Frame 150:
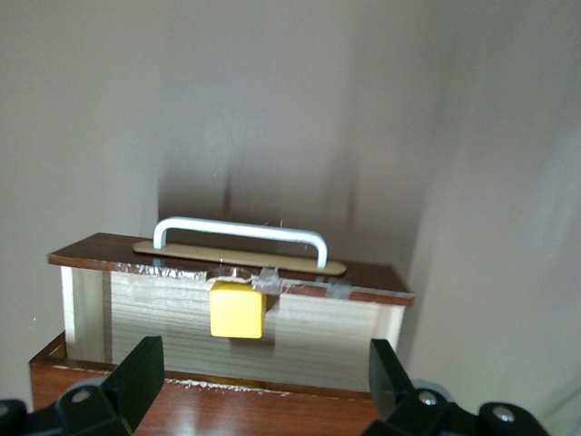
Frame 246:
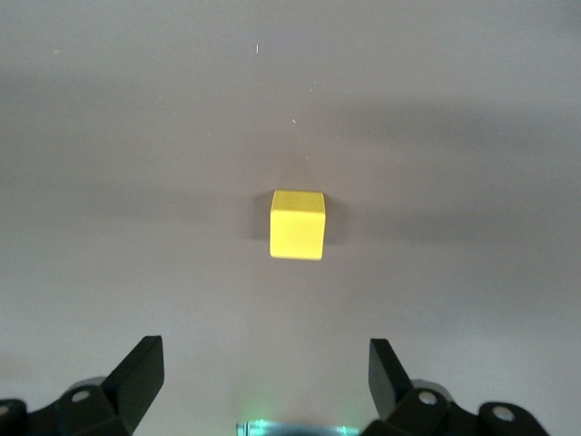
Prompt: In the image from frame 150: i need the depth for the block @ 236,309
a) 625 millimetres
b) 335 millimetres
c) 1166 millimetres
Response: b)

